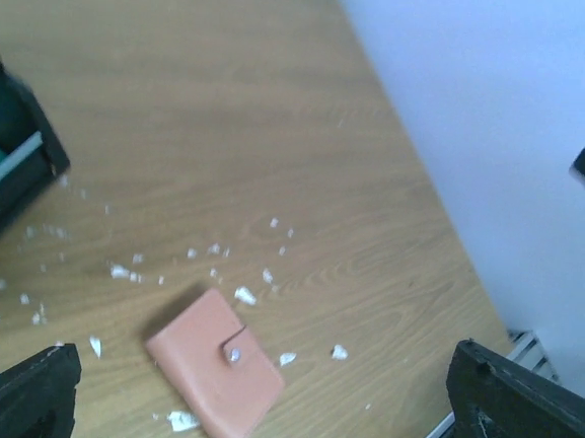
Operator: Guess the length of the card holder seen at 207,354. Reply in plain English.
Robot: That's around 4.1 in.
Operator: To pick up the card holder seen at 207,354, how wide is it across? Reply in plain English.
Robot: Close to 2.9 in.
Operator: At what distance from the camera does the card holder seen at 207,354 appear? Reply in plain English.
Robot: 12.0 in from the camera.
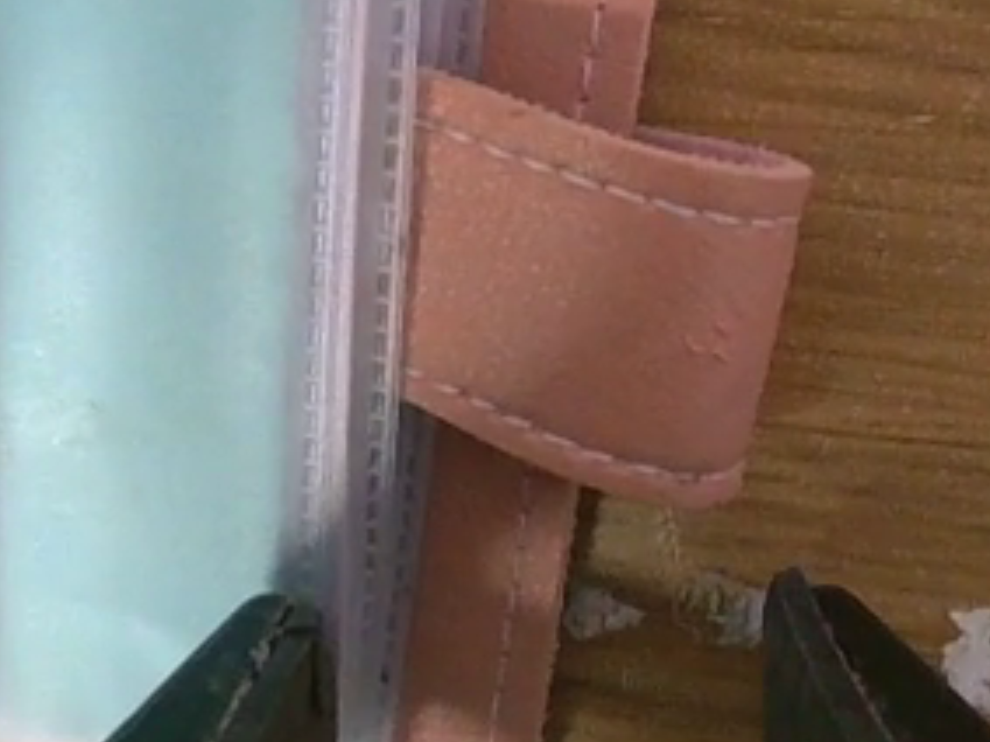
Operator: To pick up the strap seen at 596,295, how wide is it across? Reply in plain English.
Robot: Close to 0.9 in.
Operator: At what distance from the camera does the strap seen at 596,295 appear? Reply in plain English.
Robot: 3.2 in from the camera.
